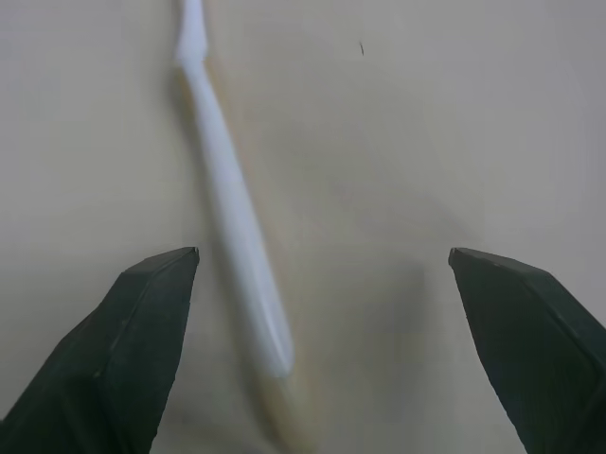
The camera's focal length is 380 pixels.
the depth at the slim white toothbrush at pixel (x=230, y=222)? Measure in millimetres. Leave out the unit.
96
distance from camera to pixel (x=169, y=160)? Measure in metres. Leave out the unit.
0.101
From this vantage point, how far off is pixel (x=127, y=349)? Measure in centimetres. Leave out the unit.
6.1
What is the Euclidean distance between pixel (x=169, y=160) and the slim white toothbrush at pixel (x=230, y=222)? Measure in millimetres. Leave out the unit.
25
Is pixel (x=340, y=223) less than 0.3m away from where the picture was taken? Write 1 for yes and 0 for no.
1
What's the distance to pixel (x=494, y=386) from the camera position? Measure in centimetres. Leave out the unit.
7.7
